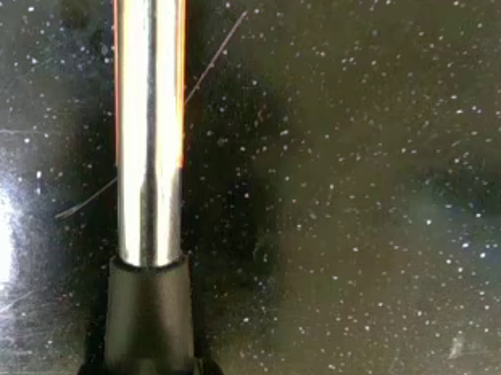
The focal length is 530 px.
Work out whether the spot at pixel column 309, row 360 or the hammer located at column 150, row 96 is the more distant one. the spot at pixel column 309, row 360
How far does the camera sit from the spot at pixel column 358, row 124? about 0.093 meters
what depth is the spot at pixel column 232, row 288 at about 0.093 meters
